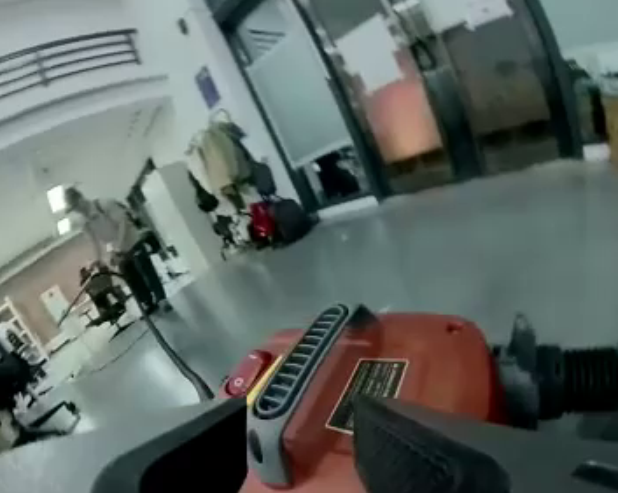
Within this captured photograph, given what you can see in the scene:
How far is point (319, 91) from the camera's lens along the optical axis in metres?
2.437

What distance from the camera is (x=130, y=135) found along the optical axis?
12.845 feet

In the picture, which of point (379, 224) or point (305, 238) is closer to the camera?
point (379, 224)

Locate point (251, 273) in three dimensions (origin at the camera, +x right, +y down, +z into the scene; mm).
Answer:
(-508, 236, 2272)

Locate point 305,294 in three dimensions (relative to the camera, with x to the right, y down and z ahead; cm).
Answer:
(-1.9, 25.9, 139.6)

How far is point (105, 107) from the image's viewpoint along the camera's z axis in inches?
100.01

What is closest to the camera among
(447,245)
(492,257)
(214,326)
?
(492,257)

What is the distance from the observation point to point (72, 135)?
258.2 centimetres

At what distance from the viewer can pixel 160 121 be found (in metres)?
3.647

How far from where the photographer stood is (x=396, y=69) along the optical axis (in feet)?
6.345

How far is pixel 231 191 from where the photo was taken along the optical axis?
274.5cm

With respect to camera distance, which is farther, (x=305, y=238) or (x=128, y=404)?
(x=305, y=238)

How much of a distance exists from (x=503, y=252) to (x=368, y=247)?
0.810 metres

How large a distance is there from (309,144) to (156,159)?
3203 mm

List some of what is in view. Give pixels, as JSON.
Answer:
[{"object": "ribbed black hose", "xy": [582, 378]}, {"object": "vacuum cleaner", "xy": [417, 366]}]

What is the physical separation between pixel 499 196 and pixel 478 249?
68.2 centimetres

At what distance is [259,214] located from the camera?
274.9 centimetres

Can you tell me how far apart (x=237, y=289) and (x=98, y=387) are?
1.275 m
